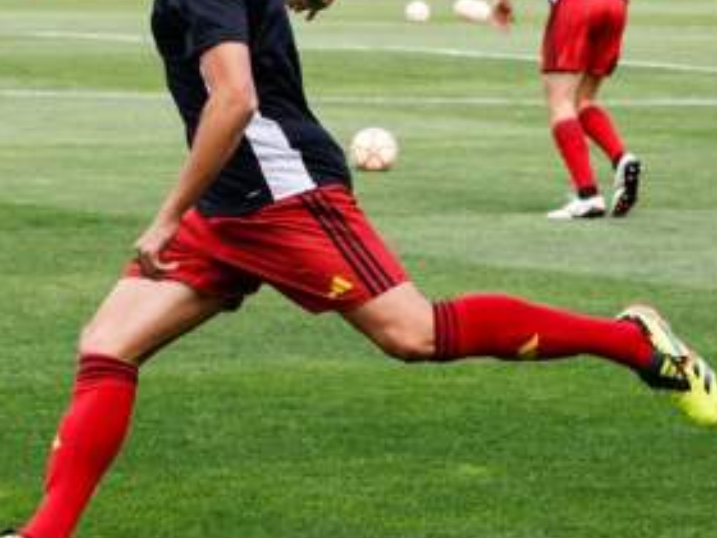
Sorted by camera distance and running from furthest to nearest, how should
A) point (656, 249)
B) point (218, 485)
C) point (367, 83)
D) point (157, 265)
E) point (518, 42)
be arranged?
1. point (518, 42)
2. point (367, 83)
3. point (656, 249)
4. point (218, 485)
5. point (157, 265)

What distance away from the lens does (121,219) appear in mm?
15131

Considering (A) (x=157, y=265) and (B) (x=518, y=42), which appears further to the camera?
(B) (x=518, y=42)

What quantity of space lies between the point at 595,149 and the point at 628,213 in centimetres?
440

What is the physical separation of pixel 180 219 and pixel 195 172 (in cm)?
18

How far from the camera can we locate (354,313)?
709cm

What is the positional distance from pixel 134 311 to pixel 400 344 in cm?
64

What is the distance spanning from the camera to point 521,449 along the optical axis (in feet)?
28.8

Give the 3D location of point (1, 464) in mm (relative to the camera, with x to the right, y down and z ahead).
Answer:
(-992, 545, 8412)

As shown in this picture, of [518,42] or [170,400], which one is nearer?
[170,400]

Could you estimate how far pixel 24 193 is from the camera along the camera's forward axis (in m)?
16.3

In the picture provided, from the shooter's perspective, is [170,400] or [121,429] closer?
[121,429]

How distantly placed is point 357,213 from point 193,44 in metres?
0.67

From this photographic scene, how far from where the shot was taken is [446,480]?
27.2ft

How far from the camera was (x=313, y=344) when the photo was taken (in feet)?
35.8

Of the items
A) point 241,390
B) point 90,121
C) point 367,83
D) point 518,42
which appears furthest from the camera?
point 518,42

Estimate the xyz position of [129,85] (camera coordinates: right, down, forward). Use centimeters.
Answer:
(-189, -151, 2495)

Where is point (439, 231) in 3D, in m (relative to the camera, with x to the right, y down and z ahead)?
(0.39, -0.18, 14.67)

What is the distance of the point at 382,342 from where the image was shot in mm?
7110

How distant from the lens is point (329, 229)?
699cm

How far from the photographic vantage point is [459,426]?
9186 millimetres

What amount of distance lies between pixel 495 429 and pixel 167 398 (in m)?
1.13

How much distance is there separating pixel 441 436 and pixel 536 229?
5.94 m
